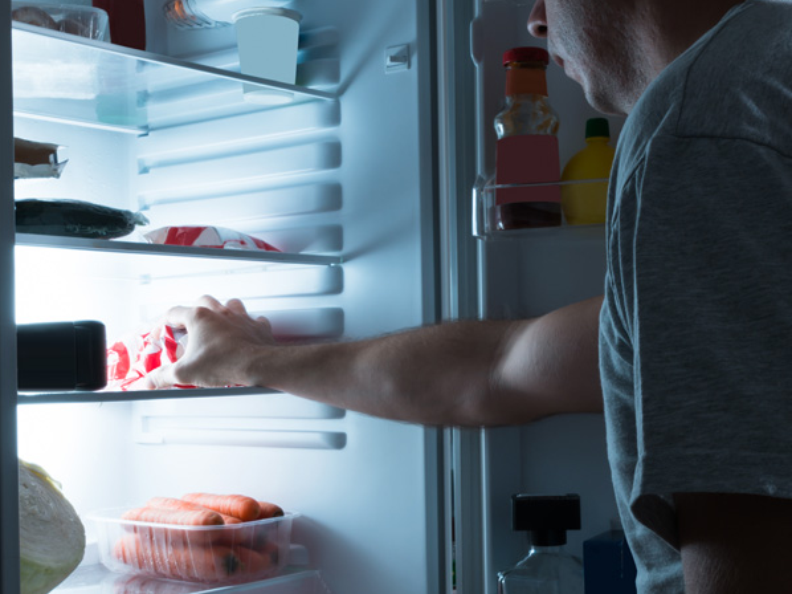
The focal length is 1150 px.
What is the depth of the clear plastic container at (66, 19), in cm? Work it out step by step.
Endpoints: (12, 10), (109, 26)
Real span ≈ 13.0 cm
Apparent span = √((109 - 12)² + (26 - 10)²) = 98 px
Depth = focal length · real span / apparent span = 1150 · 13.0 / 98 = 152.6 cm
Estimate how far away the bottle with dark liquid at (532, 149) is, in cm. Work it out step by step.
Endpoints: (526, 46), (529, 228)
Real span ≈ 23.6 cm
Apparent span = √((529 - 526)² + (228 - 46)²) = 182 px
Depth = focal length · real span / apparent span = 1150 · 23.6 / 182 = 149.1 cm
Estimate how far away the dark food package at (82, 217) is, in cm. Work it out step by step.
Endpoints: (14, 210), (149, 221)
Real span ≈ 17.2 cm
Apparent span = √((149 - 14)² + (221 - 210)²) = 135 px
Depth = focal length · real span / apparent span = 1150 · 17.2 / 135 = 146.5 cm
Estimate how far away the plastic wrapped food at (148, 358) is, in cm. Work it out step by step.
Endpoints: (106, 374), (183, 343)
Real span ≈ 12.9 cm
Apparent span = √((183 - 106)² + (374 - 343)²) = 83 px
Depth = focal length · real span / apparent span = 1150 · 12.9 / 83 = 178.7 cm
